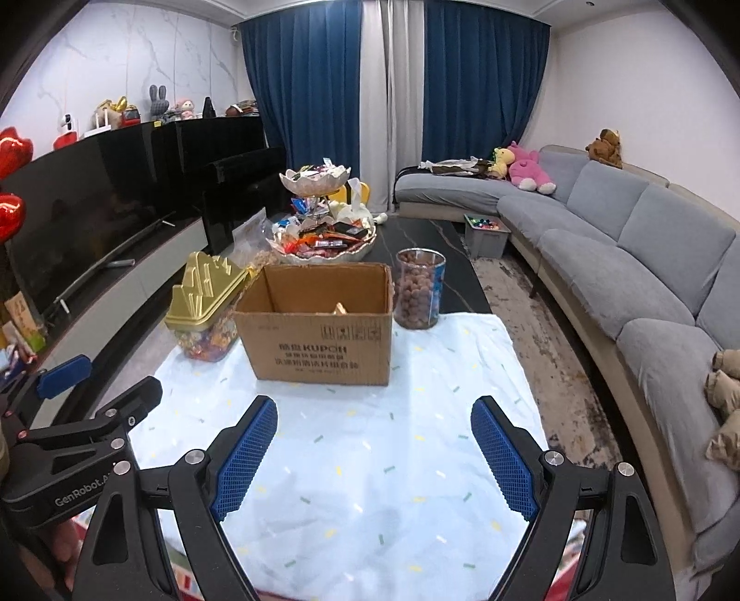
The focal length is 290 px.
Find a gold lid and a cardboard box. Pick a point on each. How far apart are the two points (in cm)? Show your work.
Gold lid: pixel (212, 280), depth ≈ 49.3 cm
Cardboard box: pixel (291, 334), depth ≈ 39.7 cm
Gap in the image plane ≈ 22.3 cm
Depth gap = 49.3 - 39.7 = 9.6 cm
Distance = √(gap in the image plane² + depth gap²) = √(22.3² + 9.6²) = 24.3 cm
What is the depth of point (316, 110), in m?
2.087
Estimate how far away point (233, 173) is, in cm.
161.4
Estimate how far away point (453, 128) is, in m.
2.193
